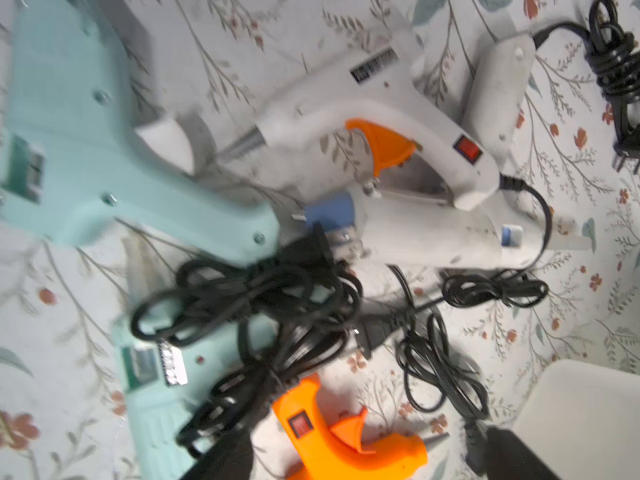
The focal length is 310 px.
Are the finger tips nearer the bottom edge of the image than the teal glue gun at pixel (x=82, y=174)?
Yes.

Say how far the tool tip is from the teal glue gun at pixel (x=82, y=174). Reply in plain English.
The gap is 15.3 cm.

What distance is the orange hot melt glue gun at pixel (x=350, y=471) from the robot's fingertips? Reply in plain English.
I'd put it at 12.3 cm.

